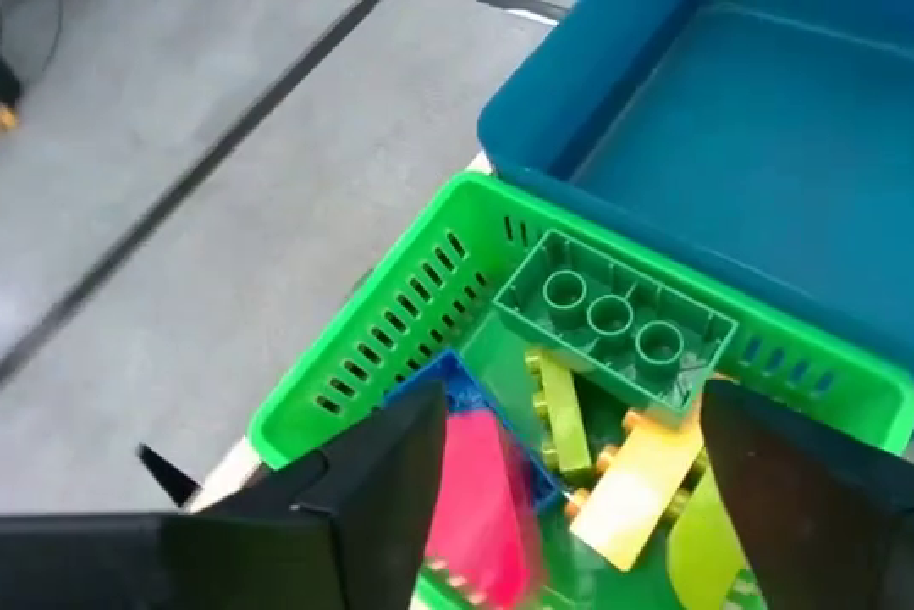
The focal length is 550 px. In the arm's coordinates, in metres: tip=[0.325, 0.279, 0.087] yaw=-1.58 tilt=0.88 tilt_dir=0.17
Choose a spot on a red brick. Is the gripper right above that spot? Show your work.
Red brick: pixel (481, 510)
Going straight down, the gripper lands at: (612, 472)
Gap right in the picture ≈ -0.032 m
Gap up in the picture ≈ -0.013 m
Picture right, in the arm's axes = (cos(yaw), sin(yaw)) = (cos(-1.58), sin(-1.58)) = (-0.009, -1.000)
Picture up, in the arm's axes = (-sin(yaw), cos(yaw)) = (1.000, -0.009)
Move = gap right × picture right + gap up × picture up = -0.032 × (-0.009, -1.000) + (-0.013) × (1.000, -0.009) = (-0.013, 0.032) m
New position = tip + move = (0.325, 0.279) + (-0.013, 0.032) = (0.312, 0.311) m
Distance to move = √((-0.013)² + 0.032²) = 0.035 m
Lined up (within 0.02 m)? 0.035 ≥ 0.02, so no
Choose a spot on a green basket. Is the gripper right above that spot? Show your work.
Green basket: pixel (413, 305)
Going straight down, the gripper lands at: (612, 472)
Gap right in the picture ≈ -0.066 m
Gap up in the picture ≈ 0.060 m
Picture right, in the arm's axes = (cos(yaw), sin(yaw)) = (cos(-1.58), sin(-1.58)) = (-0.009, -1.000)
Picture up, in the arm's axes = (-sin(yaw), cos(yaw)) = (1.000, -0.009)
Move = gap right × picture right + gap up × picture up = -0.066 × (-0.009, -1.000) + 0.060 × (1.000, -0.009) = (0.061, 0.065) m
New position = tip + move = (0.325, 0.279) + (0.061, 0.065) = (0.386, 0.344) m
Distance to move = √(0.061² + 0.065²) = 0.089 m
Lined up (within 0.02 m)? 0.089 ≥ 0.02, so no
